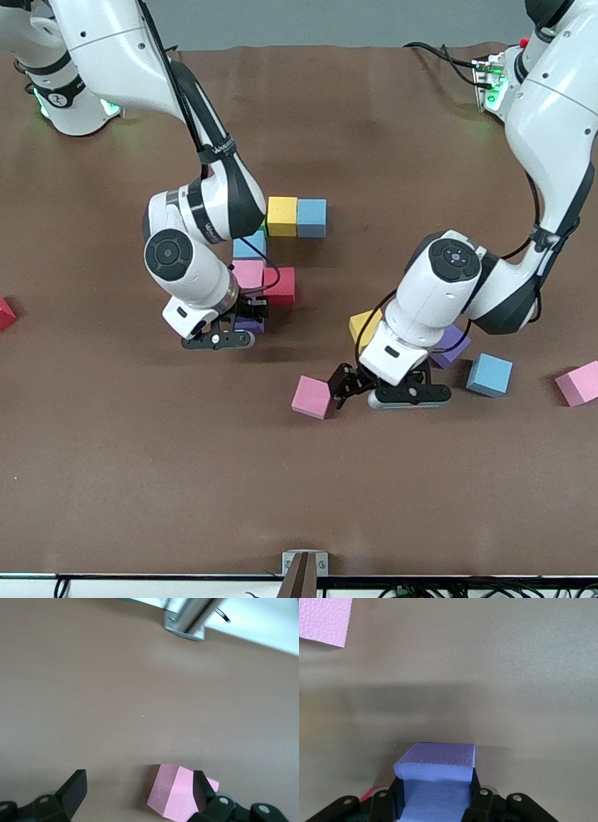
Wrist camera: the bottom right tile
What's the camera's distance to the purple cube at pixel <434, 759> (m)? Just the number.
0.138
Determine the distance from the spot at <463, 810> to the spot at <414, 671>. Answer in m. Just the number.
0.130
The spot at <416, 785> further away than the spot at <588, 768>?
No.
